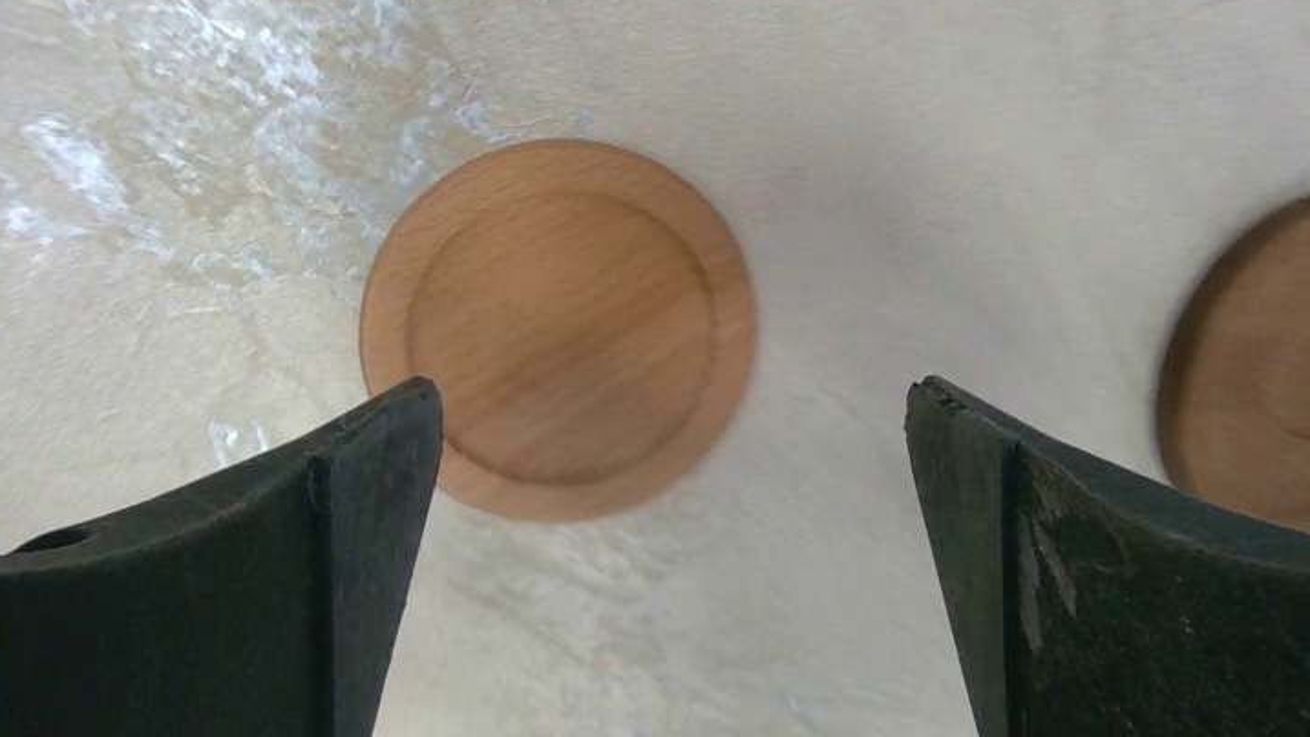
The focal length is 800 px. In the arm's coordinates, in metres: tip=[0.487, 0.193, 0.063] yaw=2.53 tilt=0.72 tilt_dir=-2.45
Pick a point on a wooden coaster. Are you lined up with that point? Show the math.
Wooden coaster: at (561, 293)
Spot straight below the gripper: (638, 344)
Error right in the image ≈ -0.018 m
Error up in the image ≈ 0.013 m
Image right, in the arm's axes = (cos(yaw), sin(yaw)) = (cos(2.53), sin(2.53)) = (-0.819, 0.574)
Image up, in the arm's axes = (-sin(yaw), cos(yaw)) = (-0.574, -0.819)
Move = error right × image right + error up × image up = -0.018 × (-0.819, 0.574) + 0.013 × (-0.574, -0.819) = (0.007, -0.021) m
Target = tip + move = (0.487, 0.193) + (0.007, -0.021) = (0.494, 0.172) m
Length of the move = √(0.007² + (-0.021)²) = 0.022 m
Lined up (within 0.02 m)? 0.022 ≥ 0.02, so no
